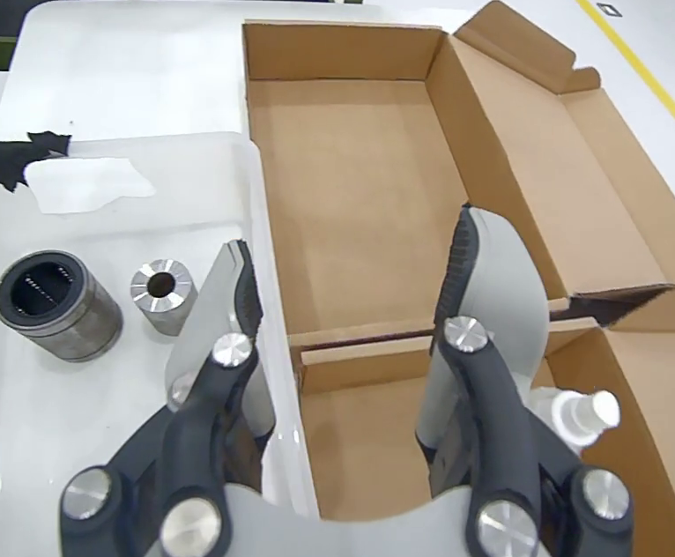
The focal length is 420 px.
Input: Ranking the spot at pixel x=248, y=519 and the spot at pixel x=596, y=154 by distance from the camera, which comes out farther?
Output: spot at pixel x=596, y=154
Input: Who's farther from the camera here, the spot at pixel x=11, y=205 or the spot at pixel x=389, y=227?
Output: spot at pixel x=389, y=227
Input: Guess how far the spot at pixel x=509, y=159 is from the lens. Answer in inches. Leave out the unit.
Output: 13.8
